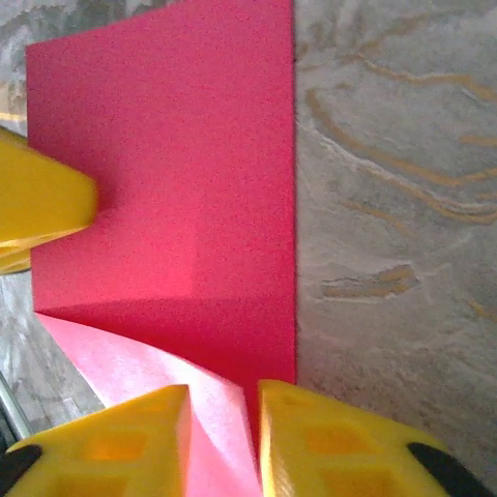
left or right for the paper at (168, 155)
left
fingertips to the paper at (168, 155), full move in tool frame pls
left by 1.7 cm, up by 4.5 cm, forward by 5.5 cm
